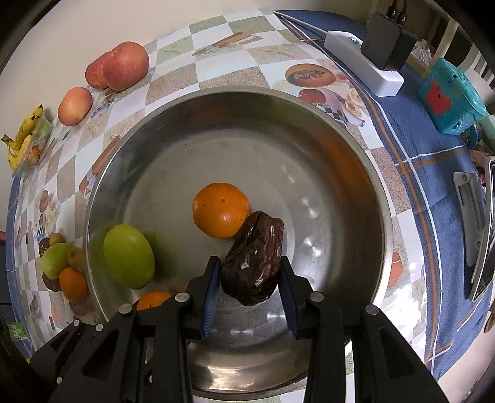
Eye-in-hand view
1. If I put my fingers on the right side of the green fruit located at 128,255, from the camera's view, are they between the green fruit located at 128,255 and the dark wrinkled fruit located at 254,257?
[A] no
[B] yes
B
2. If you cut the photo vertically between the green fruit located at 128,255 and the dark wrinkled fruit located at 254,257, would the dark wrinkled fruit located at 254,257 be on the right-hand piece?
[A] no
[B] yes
B
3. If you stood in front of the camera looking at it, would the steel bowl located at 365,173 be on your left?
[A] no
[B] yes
B
